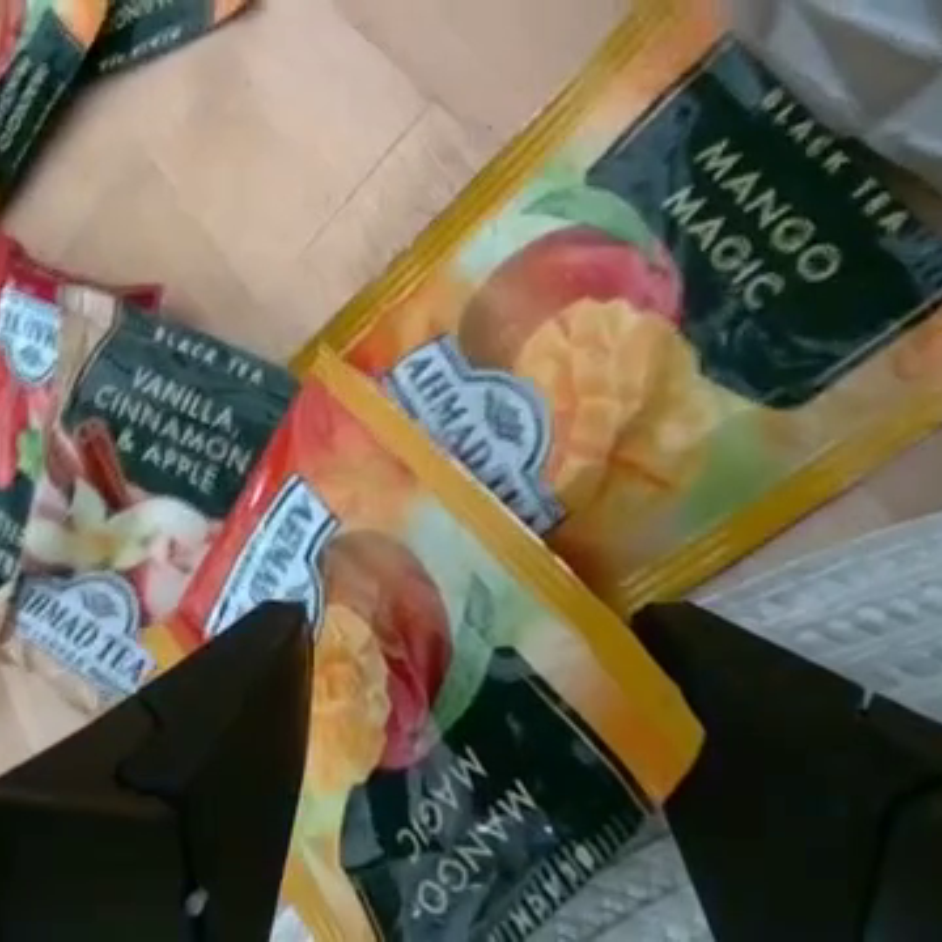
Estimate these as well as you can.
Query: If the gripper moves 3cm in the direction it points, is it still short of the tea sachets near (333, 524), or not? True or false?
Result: false
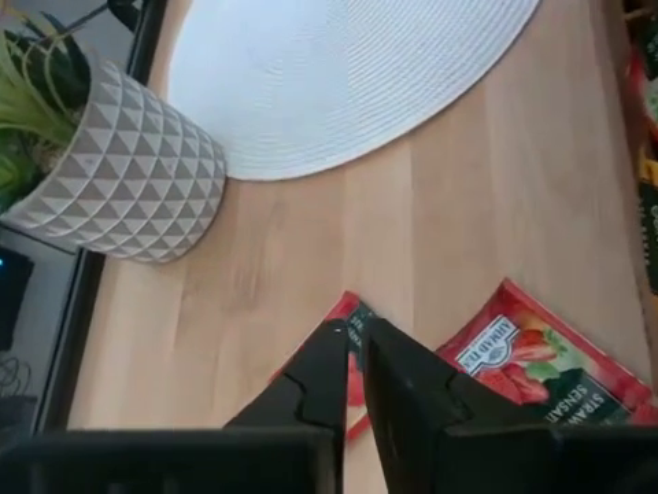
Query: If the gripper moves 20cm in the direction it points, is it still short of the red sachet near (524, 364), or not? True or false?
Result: false
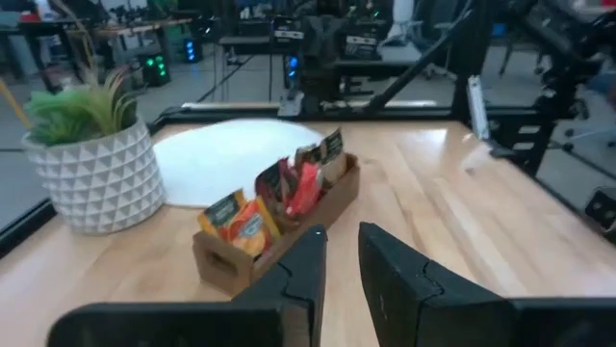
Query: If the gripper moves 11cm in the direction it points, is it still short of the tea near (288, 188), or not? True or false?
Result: true
